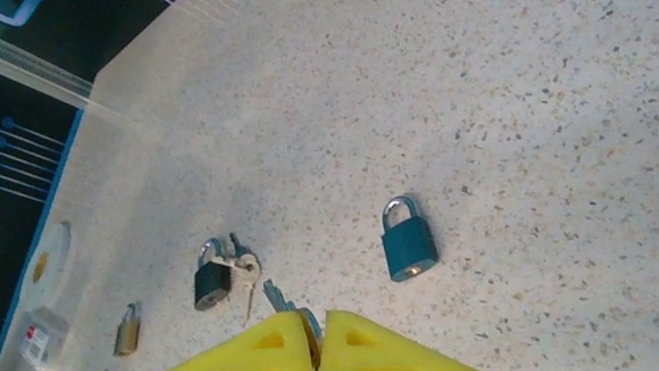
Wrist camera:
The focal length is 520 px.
<question>Is the padlock at pixel (409, 244) more than 10 mm wide, edge to edge?</question>
<answer>yes</answer>
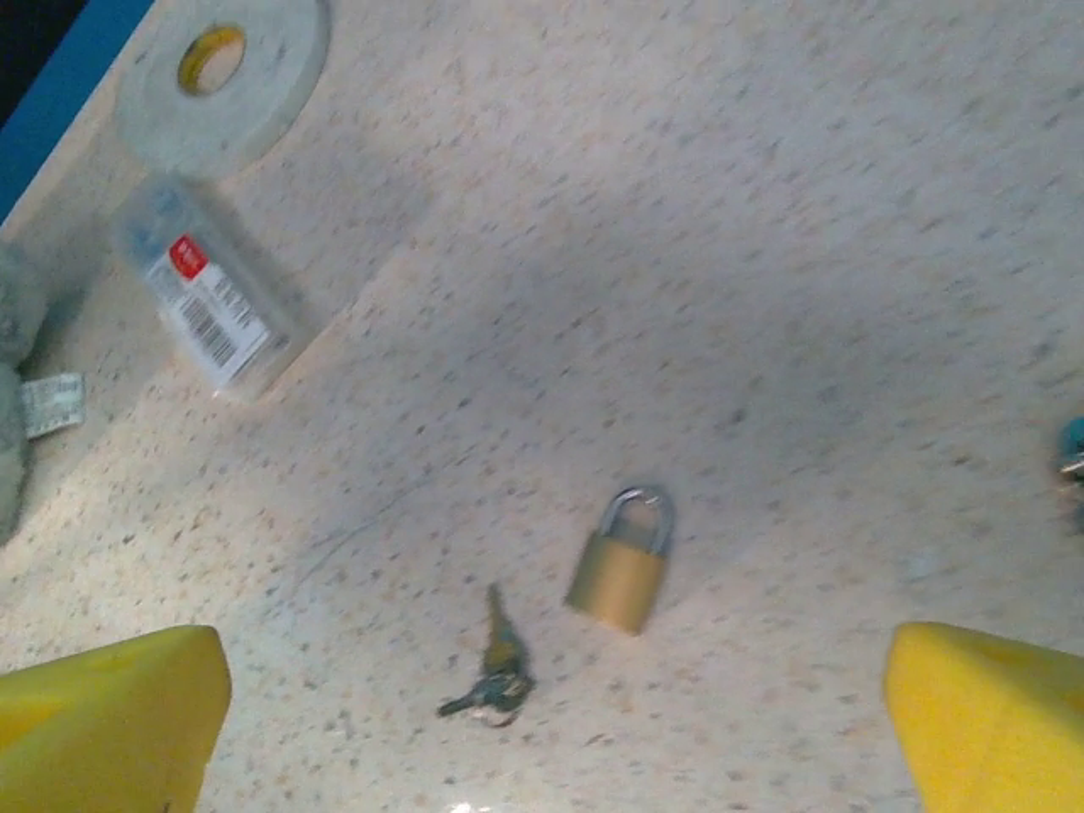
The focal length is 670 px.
<question>Is the brass padlock more than 50 mm wide, edge to edge?</question>
<answer>no</answer>
